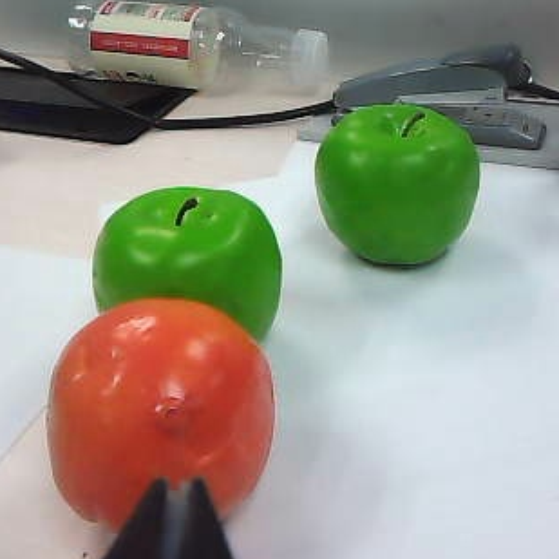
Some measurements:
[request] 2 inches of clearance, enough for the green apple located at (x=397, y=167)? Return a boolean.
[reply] false
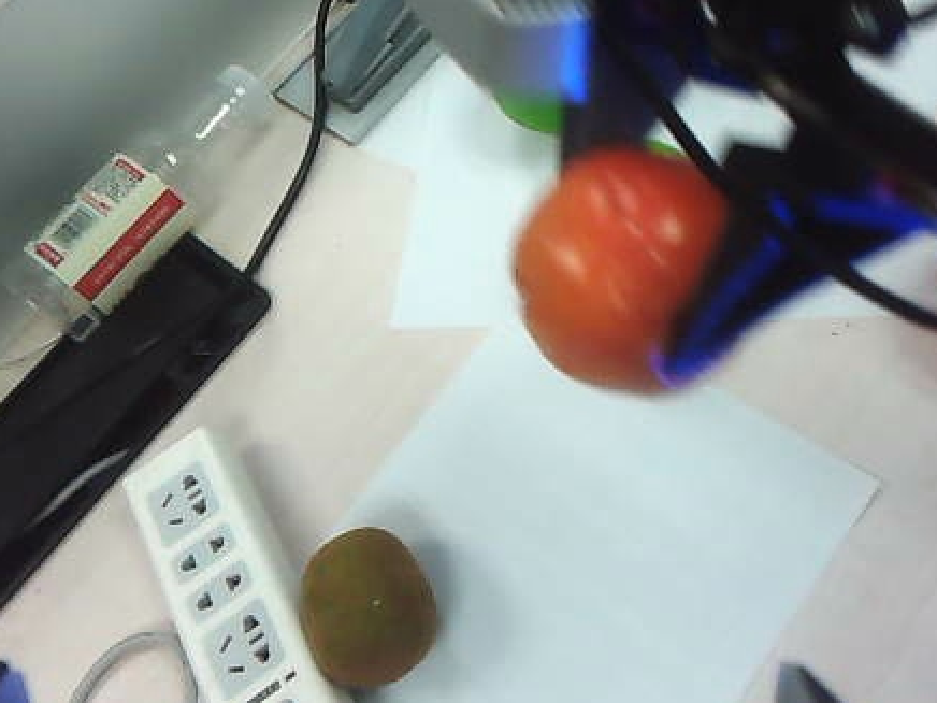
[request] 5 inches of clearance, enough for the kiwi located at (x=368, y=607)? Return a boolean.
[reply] true
